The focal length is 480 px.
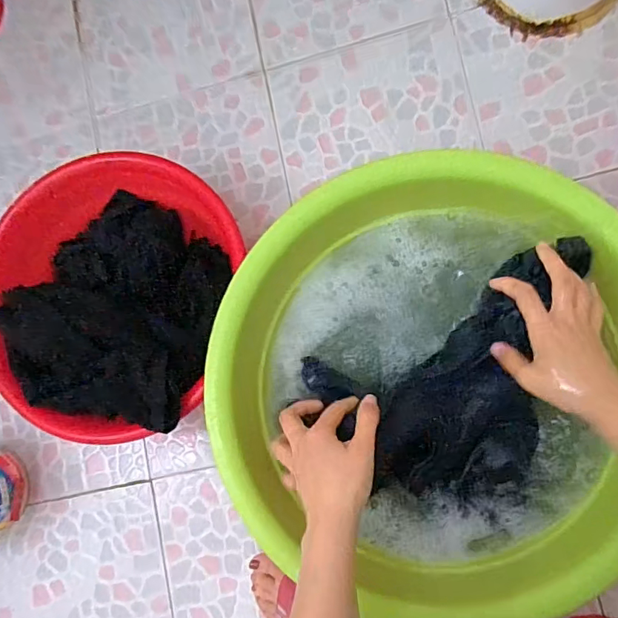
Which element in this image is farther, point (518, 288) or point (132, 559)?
point (132, 559)

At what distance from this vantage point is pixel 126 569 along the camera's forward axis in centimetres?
69.2

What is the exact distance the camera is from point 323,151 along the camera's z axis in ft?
2.517

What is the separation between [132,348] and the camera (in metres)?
0.632

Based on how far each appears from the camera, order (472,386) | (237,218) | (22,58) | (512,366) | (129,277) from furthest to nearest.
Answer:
(22,58)
(237,218)
(129,277)
(472,386)
(512,366)

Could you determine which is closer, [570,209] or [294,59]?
[570,209]

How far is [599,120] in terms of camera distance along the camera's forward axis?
0.678 m

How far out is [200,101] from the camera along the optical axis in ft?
2.706

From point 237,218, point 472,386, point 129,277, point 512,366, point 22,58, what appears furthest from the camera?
point 22,58

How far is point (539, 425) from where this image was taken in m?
0.514

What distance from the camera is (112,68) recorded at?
2.848ft

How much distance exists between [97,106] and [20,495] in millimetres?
630

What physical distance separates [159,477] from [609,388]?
2.013 ft

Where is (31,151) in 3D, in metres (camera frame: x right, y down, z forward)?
(-0.455, -0.253, 0.870)

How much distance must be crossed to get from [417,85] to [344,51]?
0.418 feet

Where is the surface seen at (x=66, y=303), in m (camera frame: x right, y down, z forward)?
(-0.316, -0.001, 0.661)

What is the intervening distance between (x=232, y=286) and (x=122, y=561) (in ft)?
1.557

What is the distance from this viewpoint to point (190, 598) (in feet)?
2.178

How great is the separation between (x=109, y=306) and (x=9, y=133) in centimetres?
44.0

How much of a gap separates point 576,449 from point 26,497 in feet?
2.542

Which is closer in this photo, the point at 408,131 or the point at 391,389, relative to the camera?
the point at 391,389

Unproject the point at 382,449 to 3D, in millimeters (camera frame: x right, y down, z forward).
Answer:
(90, 171, 549)

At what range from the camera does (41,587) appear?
2.324 feet
